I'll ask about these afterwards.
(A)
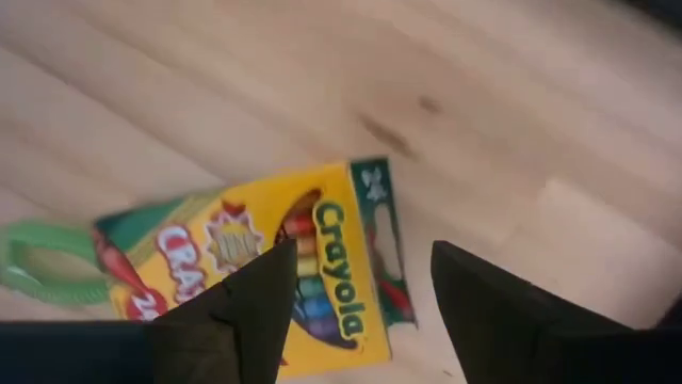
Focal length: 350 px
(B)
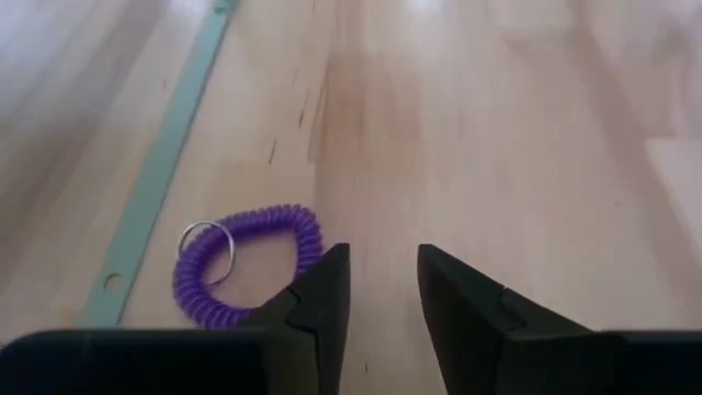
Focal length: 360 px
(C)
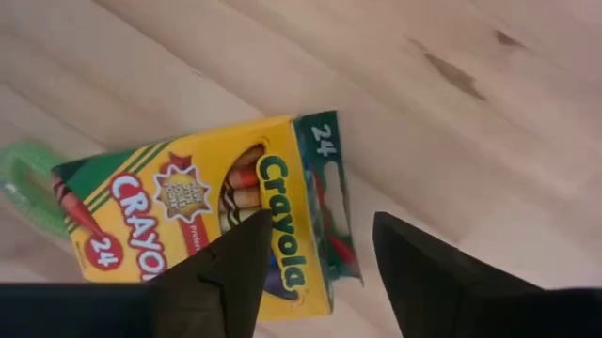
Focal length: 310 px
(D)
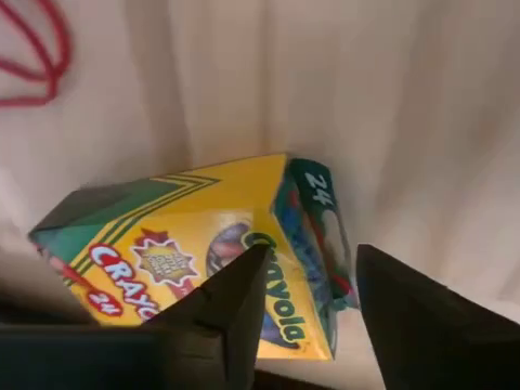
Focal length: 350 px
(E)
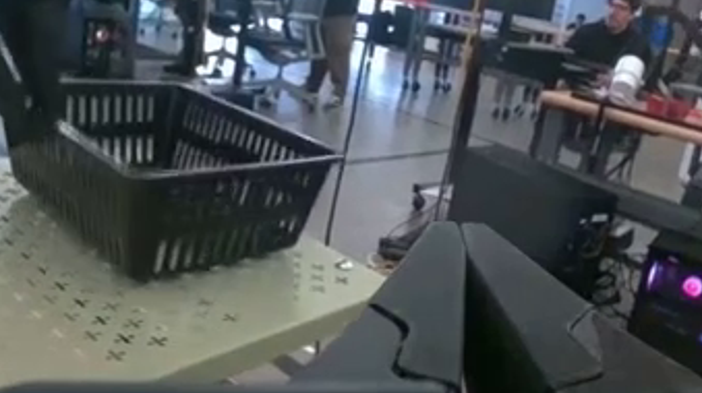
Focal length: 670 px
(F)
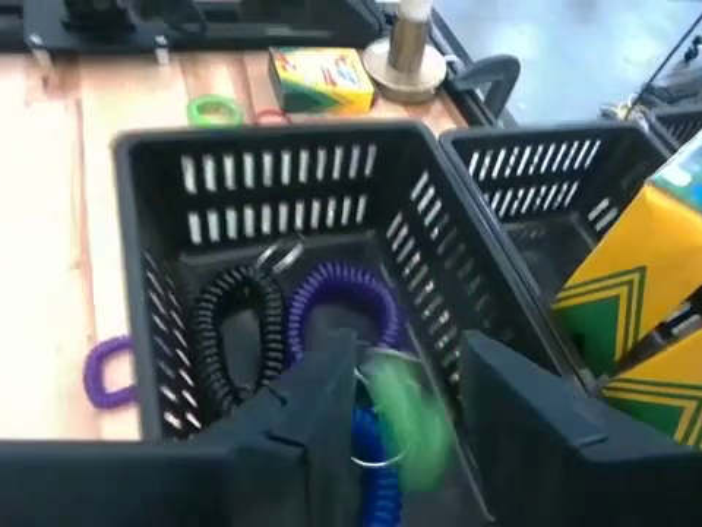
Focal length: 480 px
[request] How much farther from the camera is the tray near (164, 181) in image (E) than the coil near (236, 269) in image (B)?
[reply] 11.9cm
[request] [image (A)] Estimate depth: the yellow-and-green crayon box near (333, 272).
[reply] ~12.8cm
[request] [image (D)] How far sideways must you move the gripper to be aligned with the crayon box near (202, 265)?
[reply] 3.6cm left
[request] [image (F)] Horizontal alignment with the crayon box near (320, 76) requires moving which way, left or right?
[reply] left
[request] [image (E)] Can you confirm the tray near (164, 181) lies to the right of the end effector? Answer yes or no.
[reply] no
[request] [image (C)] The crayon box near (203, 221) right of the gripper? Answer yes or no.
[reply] no
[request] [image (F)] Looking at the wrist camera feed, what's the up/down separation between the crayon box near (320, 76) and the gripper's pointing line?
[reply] 6.6cm up
